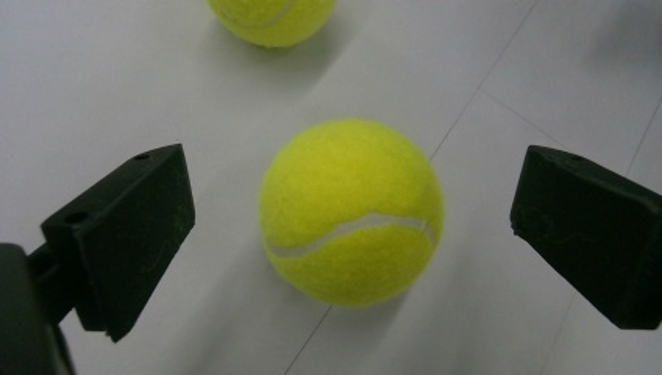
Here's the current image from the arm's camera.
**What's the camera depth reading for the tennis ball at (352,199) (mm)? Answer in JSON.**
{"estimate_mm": 95}

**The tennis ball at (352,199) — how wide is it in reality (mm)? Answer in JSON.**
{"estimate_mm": 58}

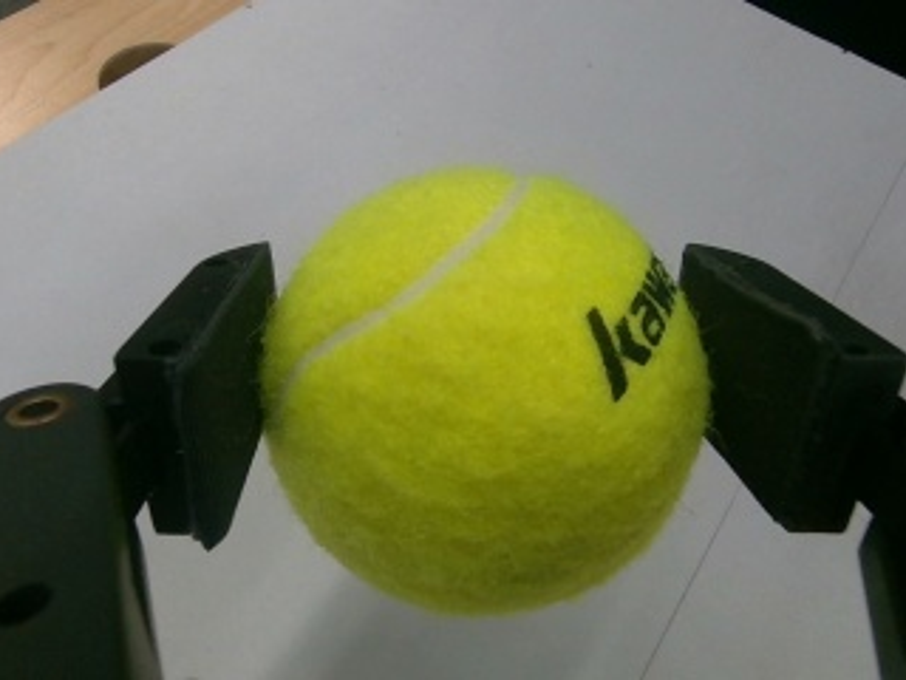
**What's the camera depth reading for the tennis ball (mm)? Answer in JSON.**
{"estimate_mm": 78}

